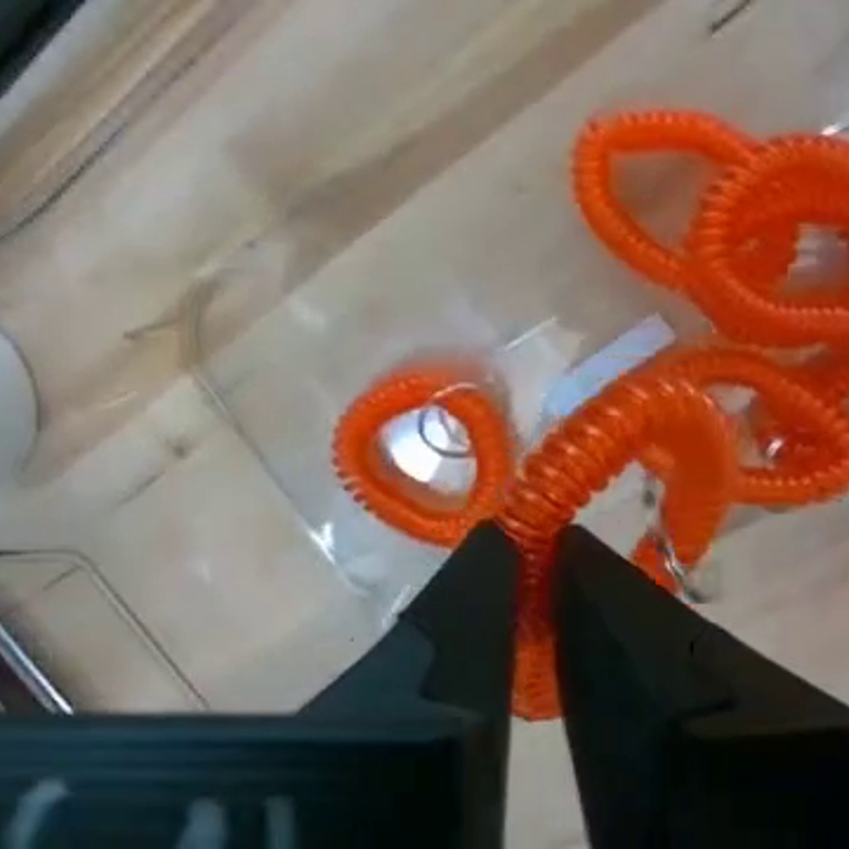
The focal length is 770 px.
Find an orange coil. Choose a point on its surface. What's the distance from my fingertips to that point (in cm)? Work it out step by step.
Where the fingertips would meet: pixel (544, 566), depth: about 11.0 cm
Orange coil: pixel (416, 510), depth: about 22.3 cm
Ahead = object depth - fingertip depth = 22.3 - 11.0 = 11.3 cm
Right of the fingertips: about -2.7 cm
Down from the fingertips: about 0.4 cm
Total distance = sqrt(ahead^2 + right^2 + down^2) = sqrt(11.3^2 + (-2.7)^2 + 0.4^2) = 11.6 cm
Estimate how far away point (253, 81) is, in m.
0.20
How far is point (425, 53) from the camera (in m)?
0.19
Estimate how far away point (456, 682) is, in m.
0.06
